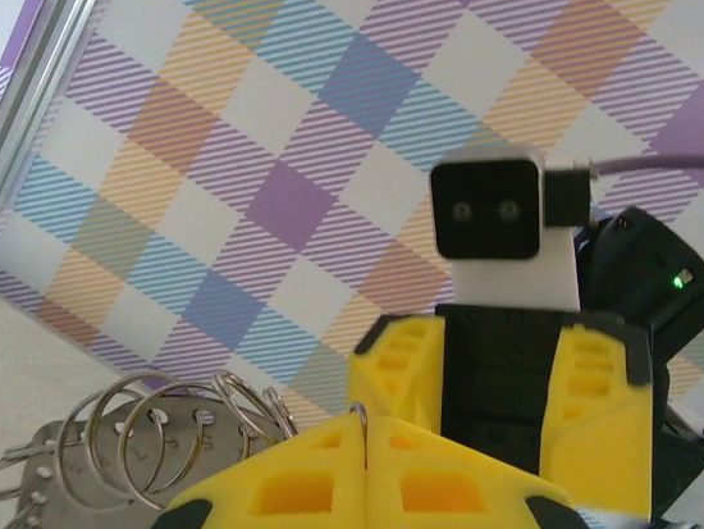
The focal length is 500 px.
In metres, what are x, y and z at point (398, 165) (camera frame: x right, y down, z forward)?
(0.057, -0.120, 0.609)

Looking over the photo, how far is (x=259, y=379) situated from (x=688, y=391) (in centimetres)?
58.3

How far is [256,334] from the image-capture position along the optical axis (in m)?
0.70

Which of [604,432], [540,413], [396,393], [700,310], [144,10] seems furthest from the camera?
[144,10]

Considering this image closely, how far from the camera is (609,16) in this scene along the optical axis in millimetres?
534

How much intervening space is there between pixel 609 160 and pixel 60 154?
68.2 cm

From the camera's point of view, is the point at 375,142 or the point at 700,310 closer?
the point at 700,310

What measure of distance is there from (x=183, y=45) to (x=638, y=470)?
2.047 ft

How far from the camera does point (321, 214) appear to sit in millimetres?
637

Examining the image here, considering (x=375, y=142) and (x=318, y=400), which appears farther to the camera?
(x=318, y=400)

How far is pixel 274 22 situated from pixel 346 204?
227 millimetres

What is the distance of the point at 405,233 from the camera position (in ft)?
2.08

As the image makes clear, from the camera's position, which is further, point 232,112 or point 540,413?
point 232,112

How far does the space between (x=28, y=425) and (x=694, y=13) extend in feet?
2.72

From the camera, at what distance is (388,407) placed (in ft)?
0.45

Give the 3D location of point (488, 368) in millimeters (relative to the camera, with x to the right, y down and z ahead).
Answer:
(53, 41, 196)

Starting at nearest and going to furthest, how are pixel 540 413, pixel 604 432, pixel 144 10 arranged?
1. pixel 604 432
2. pixel 540 413
3. pixel 144 10

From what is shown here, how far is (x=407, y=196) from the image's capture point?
0.62m

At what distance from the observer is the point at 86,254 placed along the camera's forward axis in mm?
686

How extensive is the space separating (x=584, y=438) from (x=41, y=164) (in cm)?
72.5

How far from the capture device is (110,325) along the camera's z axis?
28.18 inches

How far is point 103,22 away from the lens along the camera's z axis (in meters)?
0.59

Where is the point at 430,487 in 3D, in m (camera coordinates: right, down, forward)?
(0.011, 0.032, 0.072)
